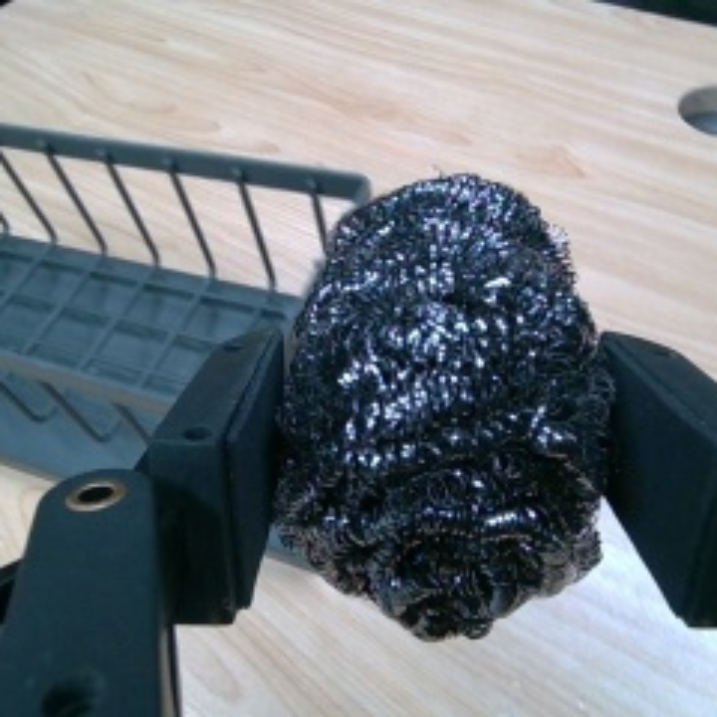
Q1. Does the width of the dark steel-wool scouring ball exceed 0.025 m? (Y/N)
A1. Y

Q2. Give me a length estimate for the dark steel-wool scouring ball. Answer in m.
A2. close to 0.062 m

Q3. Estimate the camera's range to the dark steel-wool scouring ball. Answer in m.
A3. 0.075 m, roughly.

